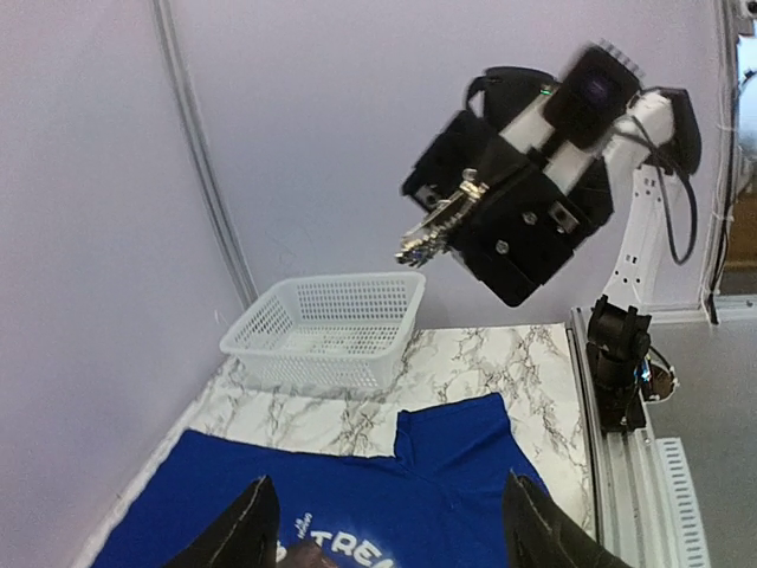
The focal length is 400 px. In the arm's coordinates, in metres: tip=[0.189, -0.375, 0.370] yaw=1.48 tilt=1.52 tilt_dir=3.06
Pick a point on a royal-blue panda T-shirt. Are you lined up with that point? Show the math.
Royal-blue panda T-shirt: pixel (421, 508)
Where the gripper would land if lowered vertically: below the picture
Gap right in the picture ≈ -0.030 m
Gap up in the picture ≈ 0.208 m
Picture right, in the arm's axes = (cos(yaw), sin(yaw)) = (cos(1.48), sin(1.48)) = (0.091, 0.996)
Picture up, in the arm's axes = (-sin(yaw), cos(yaw)) = (-0.996, 0.091)
Move = gap right * picture right + gap up * picture up = -0.030 * (0.091, 0.996) + 0.208 * (-0.996, 0.091) = (-0.210, -0.011) m
Goal = tip + move = (0.189, -0.375) + (-0.210, -0.011) = (-0.021, -0.386) m
Length of the move = sqrt((-0.210)^2 + (-0.011)^2) = 0.210 m
Lined up (within 0.02 m)? 0.210 >= 0.02, so no
